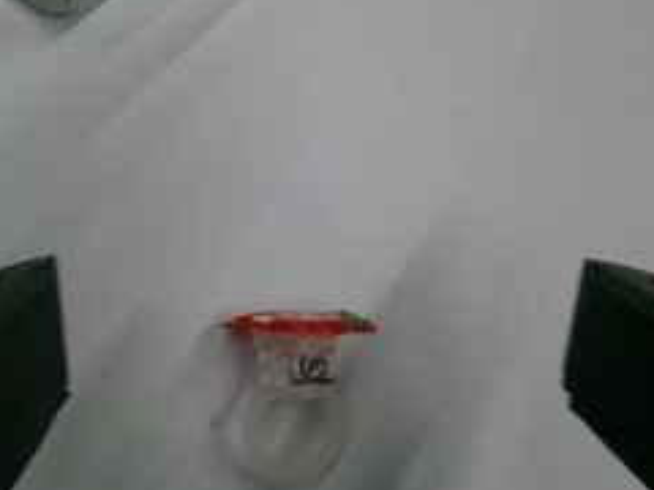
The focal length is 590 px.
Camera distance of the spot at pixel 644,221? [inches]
6.4 in
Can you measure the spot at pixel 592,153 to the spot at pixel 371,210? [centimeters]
6.7 cm
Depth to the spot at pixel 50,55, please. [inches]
5.2 in
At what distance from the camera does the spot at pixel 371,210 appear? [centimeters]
14.1 cm
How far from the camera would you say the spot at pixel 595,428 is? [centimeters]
9.2 cm
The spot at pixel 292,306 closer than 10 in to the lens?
Yep
